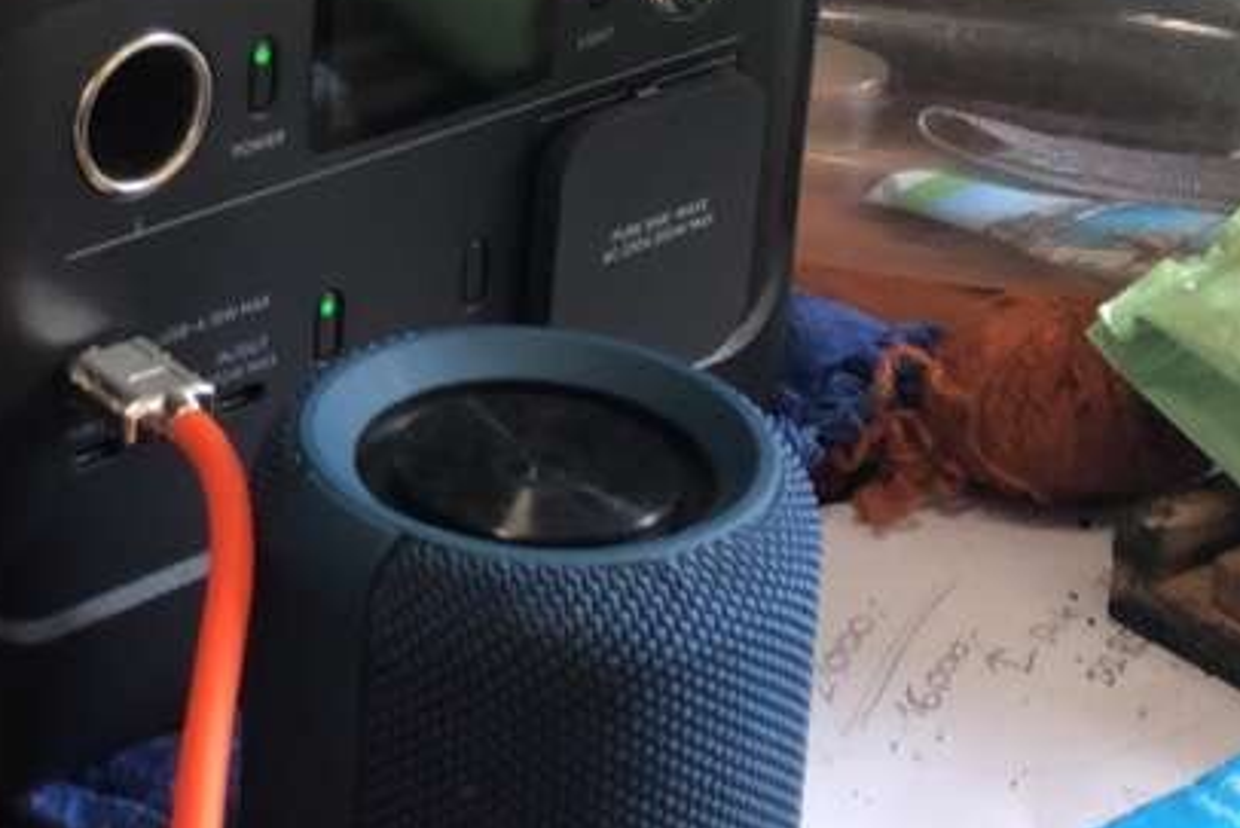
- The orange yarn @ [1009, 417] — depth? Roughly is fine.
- Approx. 74 centimetres.
